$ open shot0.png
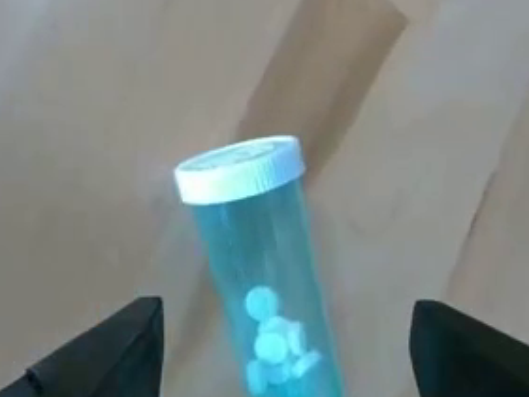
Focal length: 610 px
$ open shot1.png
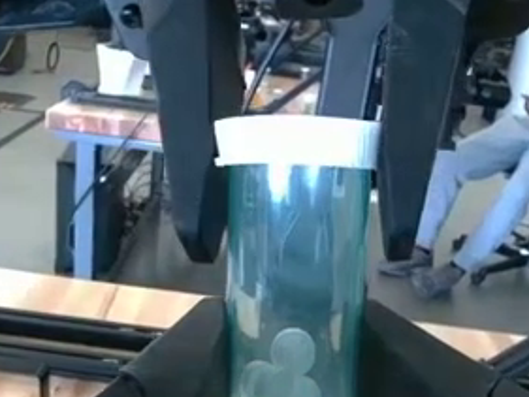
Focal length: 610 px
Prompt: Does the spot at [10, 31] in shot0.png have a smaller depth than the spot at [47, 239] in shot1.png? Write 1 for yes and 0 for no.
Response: 1

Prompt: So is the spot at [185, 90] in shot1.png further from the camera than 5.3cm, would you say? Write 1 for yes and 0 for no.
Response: 1

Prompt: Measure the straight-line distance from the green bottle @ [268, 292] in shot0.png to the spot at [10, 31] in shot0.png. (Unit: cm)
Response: 8.2cm

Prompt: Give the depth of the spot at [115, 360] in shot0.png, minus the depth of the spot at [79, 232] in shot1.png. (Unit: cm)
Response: -153.8cm

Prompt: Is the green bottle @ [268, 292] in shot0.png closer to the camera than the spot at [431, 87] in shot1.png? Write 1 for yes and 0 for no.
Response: 0

